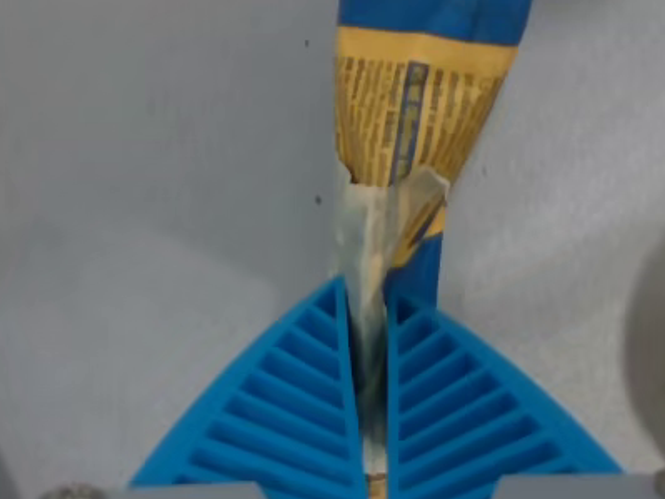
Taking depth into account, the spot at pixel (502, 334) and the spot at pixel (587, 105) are 5 cm apart.
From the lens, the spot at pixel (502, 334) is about 22 cm away.
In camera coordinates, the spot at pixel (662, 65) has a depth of 20 cm.
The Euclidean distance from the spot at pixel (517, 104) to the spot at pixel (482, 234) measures 3 cm.
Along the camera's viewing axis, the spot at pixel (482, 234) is 22 cm out.
